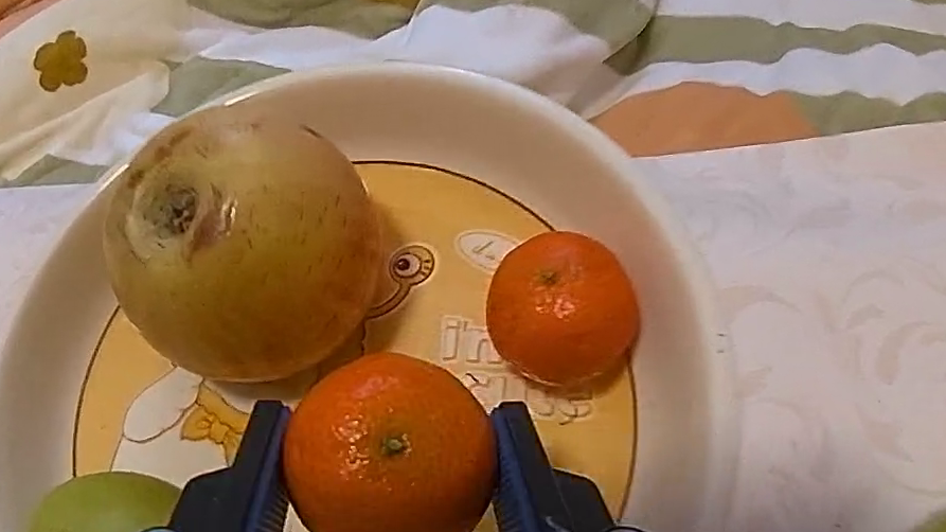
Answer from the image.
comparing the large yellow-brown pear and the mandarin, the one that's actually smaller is the mandarin.
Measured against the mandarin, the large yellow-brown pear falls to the left in the image.
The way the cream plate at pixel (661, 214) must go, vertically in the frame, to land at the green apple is down.
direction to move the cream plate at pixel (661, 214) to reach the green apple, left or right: left
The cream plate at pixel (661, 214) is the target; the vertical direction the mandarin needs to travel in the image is up.
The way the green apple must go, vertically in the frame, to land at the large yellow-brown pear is up.
